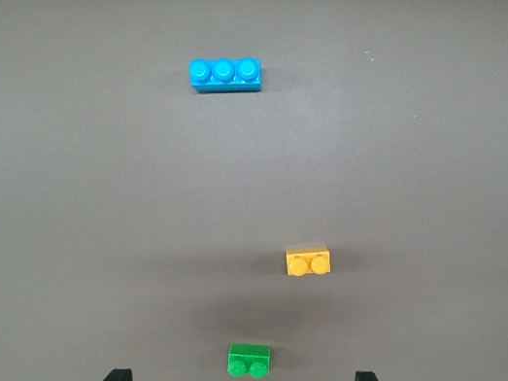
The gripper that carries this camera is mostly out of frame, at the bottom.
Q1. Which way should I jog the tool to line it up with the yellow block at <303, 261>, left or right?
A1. right

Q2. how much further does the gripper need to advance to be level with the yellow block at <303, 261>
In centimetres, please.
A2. 37.5 centimetres

